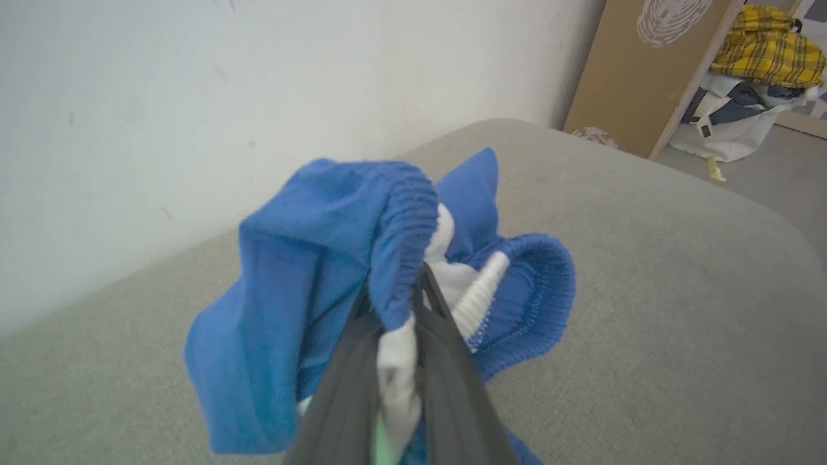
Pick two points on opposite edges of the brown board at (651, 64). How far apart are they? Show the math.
Actual span ≈ 26.4 cm
Opposite edges: (592, 44), (699, 81)
Apparent span = √((699 − 592)² + (81 − 44)²) = 113 px
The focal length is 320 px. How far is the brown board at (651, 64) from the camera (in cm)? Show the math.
Distance = focal length × actual span / apparent span = 320 × 26.4 / 113 = 74.8 cm
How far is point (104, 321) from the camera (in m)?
0.27
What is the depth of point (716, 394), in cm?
20.8
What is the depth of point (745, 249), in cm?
32.4
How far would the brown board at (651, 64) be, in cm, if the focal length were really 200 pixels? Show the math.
Distance = focal length × actual span / apparent span = 200 × 26.4 / 113 = 46.7 cm
